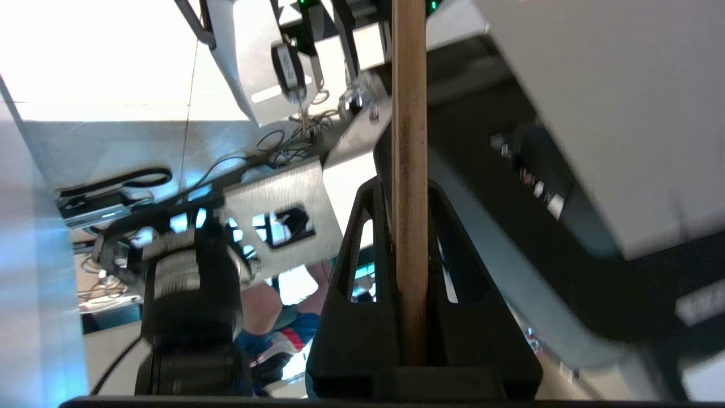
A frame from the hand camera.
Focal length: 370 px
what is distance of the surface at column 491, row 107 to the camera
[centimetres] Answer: 32.9
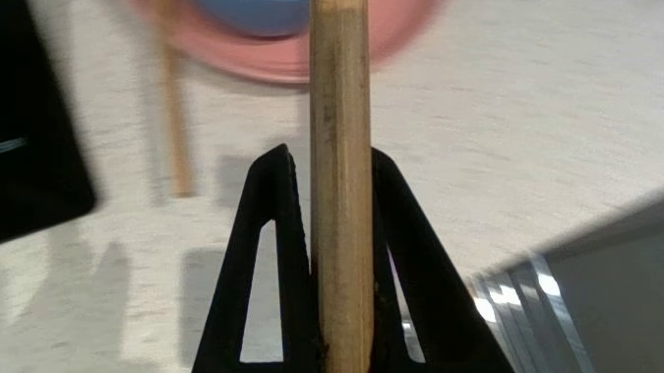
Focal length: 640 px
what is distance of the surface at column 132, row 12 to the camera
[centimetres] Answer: 33.1
